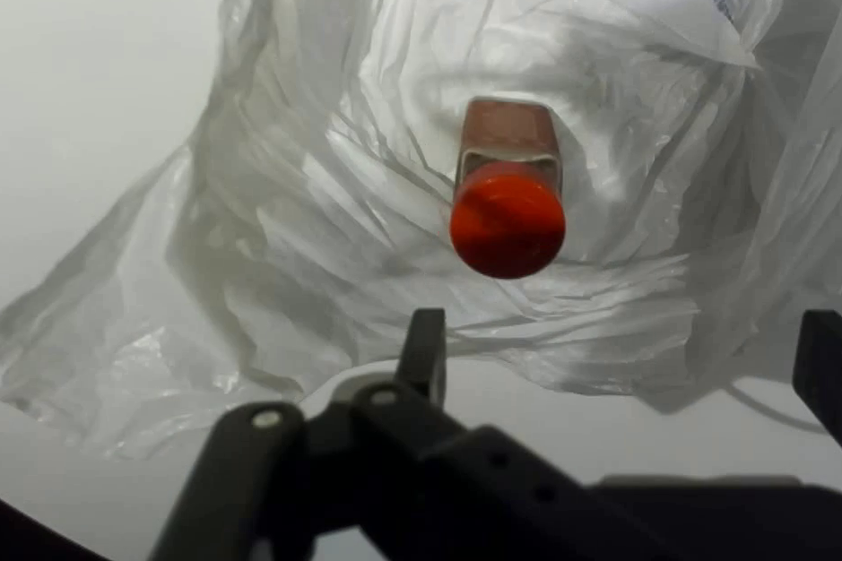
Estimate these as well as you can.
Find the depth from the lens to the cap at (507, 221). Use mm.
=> 241 millimetres
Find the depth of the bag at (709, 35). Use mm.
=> 301 millimetres
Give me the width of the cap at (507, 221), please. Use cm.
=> 4.2 centimetres
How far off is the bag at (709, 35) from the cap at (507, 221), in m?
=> 0.141 metres
